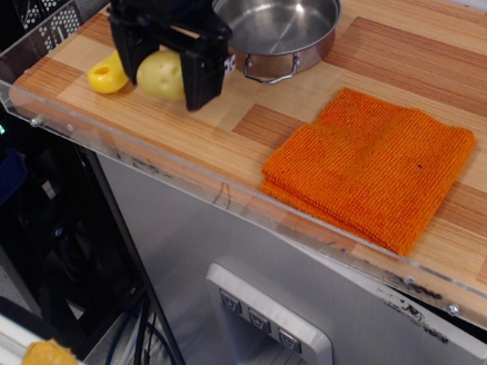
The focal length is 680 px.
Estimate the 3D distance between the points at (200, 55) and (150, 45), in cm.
7.2
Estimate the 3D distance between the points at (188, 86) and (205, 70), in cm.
1.8
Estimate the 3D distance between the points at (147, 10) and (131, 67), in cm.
5.7
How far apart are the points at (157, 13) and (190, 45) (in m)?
0.03
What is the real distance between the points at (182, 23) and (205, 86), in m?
0.05
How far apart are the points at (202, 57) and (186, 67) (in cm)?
1.5
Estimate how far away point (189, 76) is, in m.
0.42
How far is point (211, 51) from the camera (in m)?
0.42
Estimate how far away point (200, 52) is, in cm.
41.2
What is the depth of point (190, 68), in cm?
41.8
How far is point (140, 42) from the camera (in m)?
0.46
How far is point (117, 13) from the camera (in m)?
0.44
